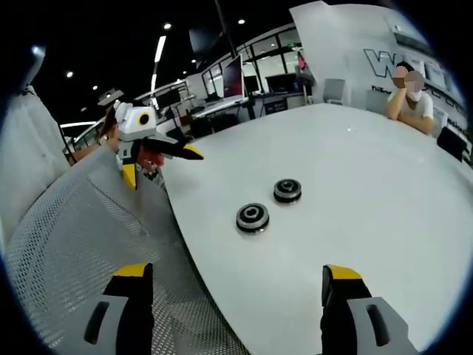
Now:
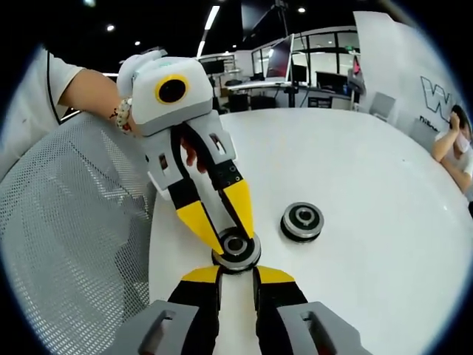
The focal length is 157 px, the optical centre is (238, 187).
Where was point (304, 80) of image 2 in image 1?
[257, 88]
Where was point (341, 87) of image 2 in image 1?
[293, 85]
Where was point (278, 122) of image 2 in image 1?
[247, 134]
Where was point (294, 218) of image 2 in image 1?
[281, 188]
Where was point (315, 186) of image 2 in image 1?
[289, 169]
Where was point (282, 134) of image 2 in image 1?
[253, 143]
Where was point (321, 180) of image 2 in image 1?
[291, 164]
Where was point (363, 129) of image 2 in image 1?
[318, 118]
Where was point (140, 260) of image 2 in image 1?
[180, 259]
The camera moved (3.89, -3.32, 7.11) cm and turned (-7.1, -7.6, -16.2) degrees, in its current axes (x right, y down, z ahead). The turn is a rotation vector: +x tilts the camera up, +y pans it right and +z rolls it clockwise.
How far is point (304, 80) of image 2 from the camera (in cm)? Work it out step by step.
Same point in image 1: (257, 88)
Lens distortion: too large to triangulate
Estimated depth ≈ 206.0 cm
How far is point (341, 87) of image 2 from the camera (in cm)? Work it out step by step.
Same point in image 1: (293, 85)
Lens distortion: too large to triangulate
Estimated depth ≈ 168.7 cm
